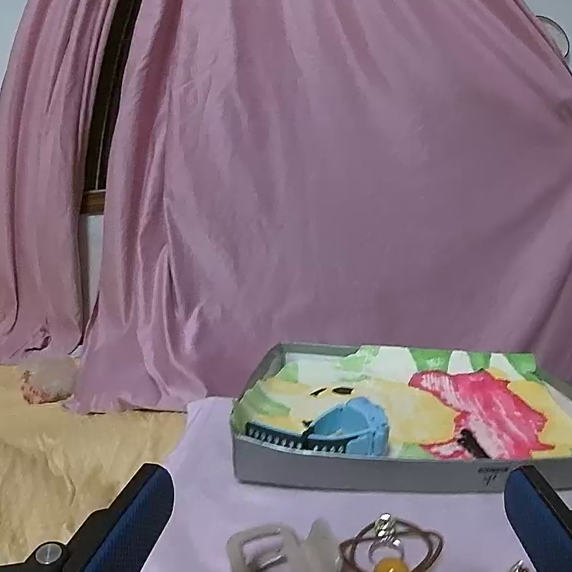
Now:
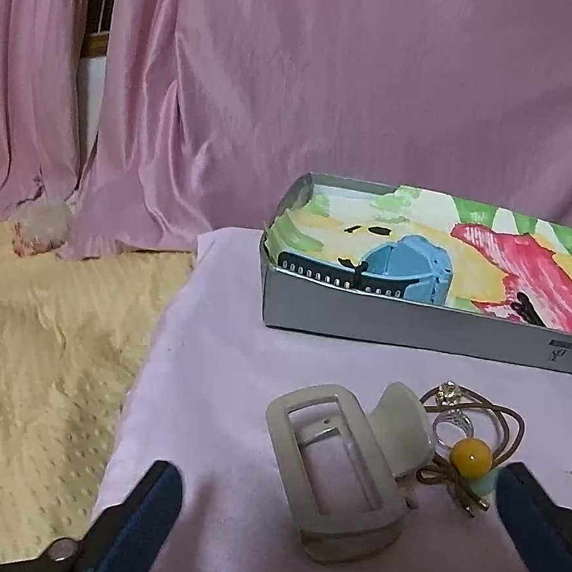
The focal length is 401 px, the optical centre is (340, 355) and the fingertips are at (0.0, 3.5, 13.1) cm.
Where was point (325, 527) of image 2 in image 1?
out of view
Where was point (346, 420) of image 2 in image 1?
[285, 547]
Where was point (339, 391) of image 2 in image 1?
[282, 527]
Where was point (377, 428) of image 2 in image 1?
[308, 552]
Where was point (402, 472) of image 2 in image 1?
out of view
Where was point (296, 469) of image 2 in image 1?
out of view
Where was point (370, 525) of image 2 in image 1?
out of view
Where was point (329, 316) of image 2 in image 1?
[286, 472]
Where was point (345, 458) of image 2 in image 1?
out of view
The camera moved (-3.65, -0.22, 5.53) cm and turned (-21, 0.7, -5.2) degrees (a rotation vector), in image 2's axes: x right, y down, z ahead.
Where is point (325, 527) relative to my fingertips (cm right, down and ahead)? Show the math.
Same point in image 1: out of view, so can't triangulate
Depth ≈ 11.1 cm
Right of the camera ≈ -0.4 cm
Down from the camera ≈ 5.1 cm
From the fingertips = (right, down, depth) − fingertips = (-0.4, 5.1, 11.1) − (0.0, 3.5, 13.1) = (-0.4, 1.6, -2.0) cm
Between the fingers? maybe
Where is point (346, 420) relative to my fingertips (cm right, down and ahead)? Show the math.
Same point in image 1: (285, 547)
Lens distortion: too large to triangulate
Depth ≈ 14.5 cm
Right of the camera = (x − centre x) × depth ÷ focal length = (346 − 340) × 14.5 ÷ 401 = 0.2 cm
Down from the camera = (y − centre y) × depth ÷ focal length = (420 − 355) × 14.5 ÷ 401 = 2.4 cm
From the fingertips = (right, down, depth) − fingertips = (0.2, 2.4, 14.5) − (0.0, 3.5, 13.1) = (0.2, -1.1, 1.4) cm
Between the fingers? no
